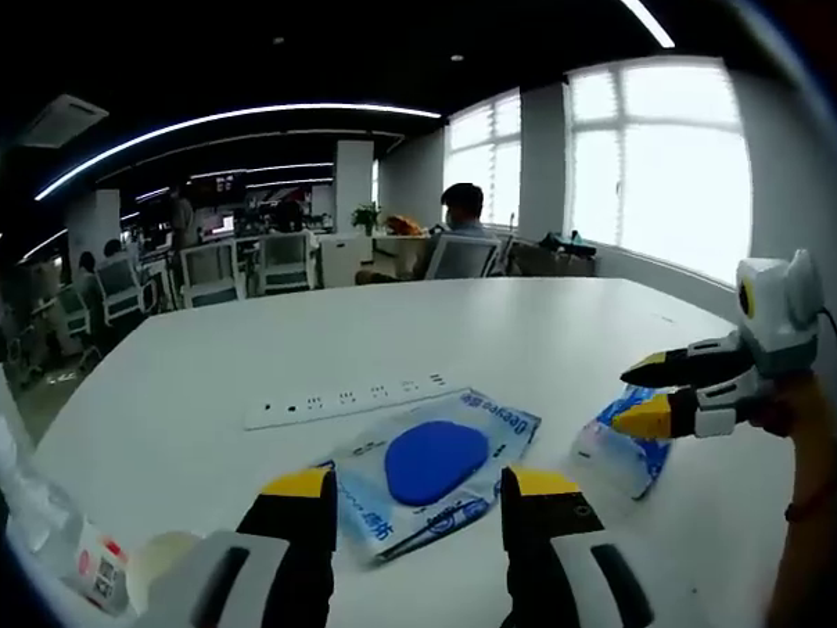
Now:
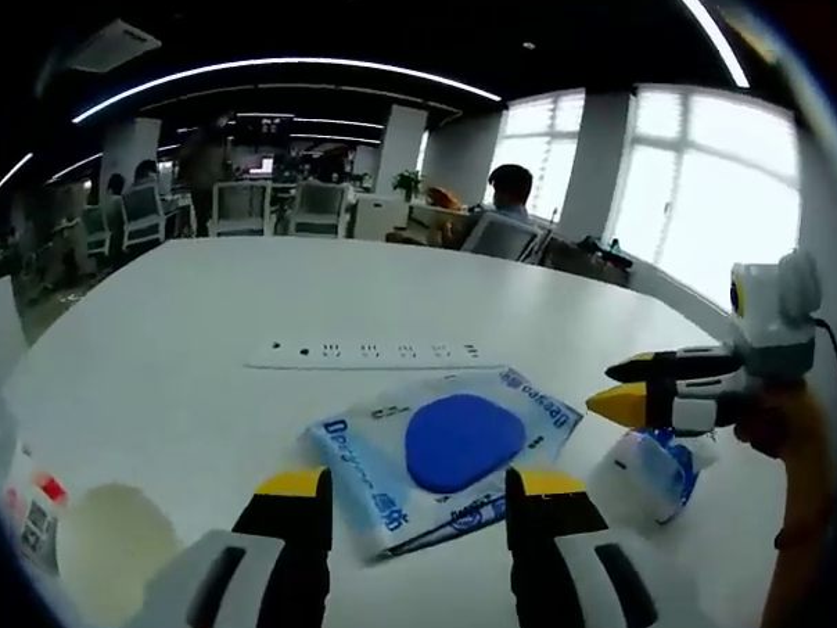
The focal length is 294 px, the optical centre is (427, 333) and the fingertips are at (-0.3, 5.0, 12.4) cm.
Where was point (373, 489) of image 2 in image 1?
[363, 510]
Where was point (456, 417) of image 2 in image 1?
[427, 441]
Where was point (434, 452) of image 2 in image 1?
[410, 473]
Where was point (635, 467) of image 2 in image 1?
[598, 454]
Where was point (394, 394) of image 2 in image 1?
[371, 432]
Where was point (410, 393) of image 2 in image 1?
[385, 428]
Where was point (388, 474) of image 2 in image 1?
[374, 497]
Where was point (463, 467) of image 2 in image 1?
[436, 482]
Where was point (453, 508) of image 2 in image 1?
[429, 516]
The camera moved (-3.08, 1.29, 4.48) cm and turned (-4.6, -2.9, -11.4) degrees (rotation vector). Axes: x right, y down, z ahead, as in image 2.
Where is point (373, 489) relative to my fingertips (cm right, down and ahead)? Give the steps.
In image 1: (363, 510)
Lens distortion: too large to triangulate
Estimated depth ~ 16.3 cm
Right of the camera ~ -3.4 cm
Down from the camera ~ 9.7 cm
Offset = (right, down, depth) - fingertips = (-3.4, 9.7, 16.3) - (-0.3, 5.0, 12.4) = (-3.1, 4.7, 3.9) cm
Would closing now pinch that exact spot? no
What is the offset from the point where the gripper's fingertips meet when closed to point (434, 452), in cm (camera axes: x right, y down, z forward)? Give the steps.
In image 1: (410, 473)
Lens distortion: too large to triangulate
Estimated depth ~ 20.0 cm
Right of the camera ~ 0.5 cm
Down from the camera ~ 8.6 cm
Offset = (right, down, depth) - fingertips = (0.5, 8.6, 20.0) - (-0.3, 5.0, 12.4) = (0.8, 3.6, 7.6) cm
Would closing now pinch that exact spot? no
